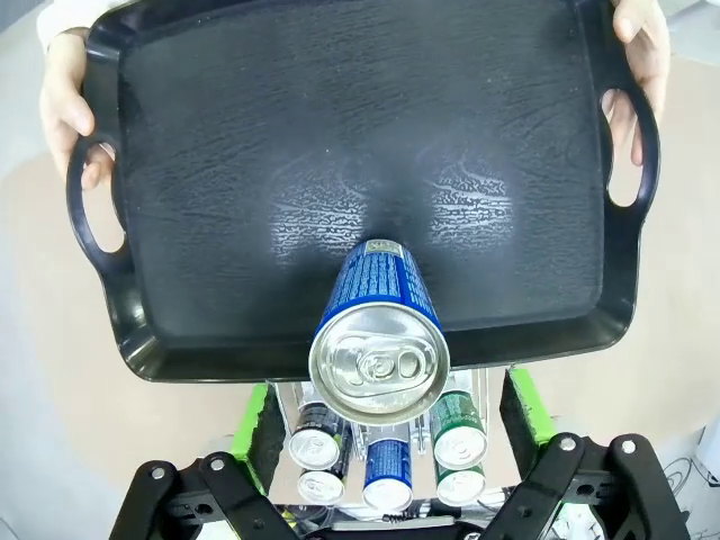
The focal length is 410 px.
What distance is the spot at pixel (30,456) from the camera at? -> About 83.4 cm from the camera.
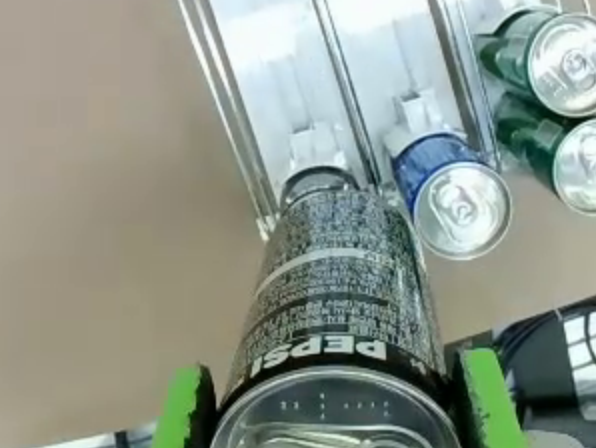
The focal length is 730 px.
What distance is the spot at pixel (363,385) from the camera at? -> About 13.0 cm from the camera.
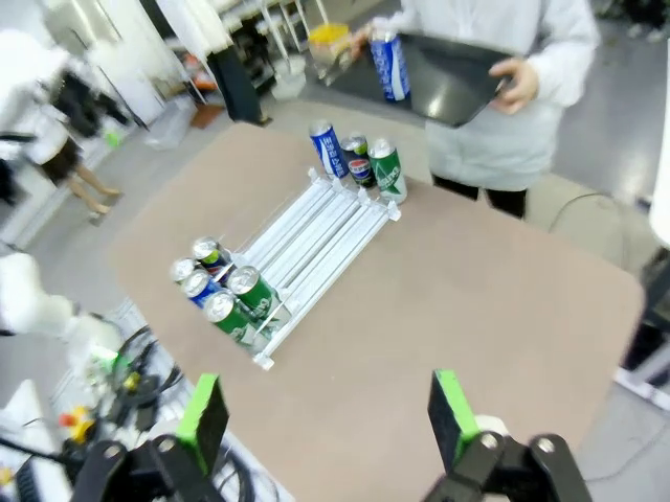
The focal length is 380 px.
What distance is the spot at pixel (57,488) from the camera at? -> About 62.6 cm from the camera.
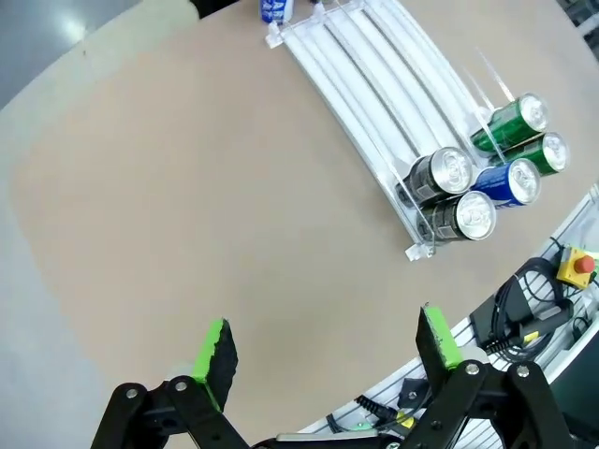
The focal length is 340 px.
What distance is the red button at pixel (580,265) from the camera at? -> About 53.1 cm from the camera.
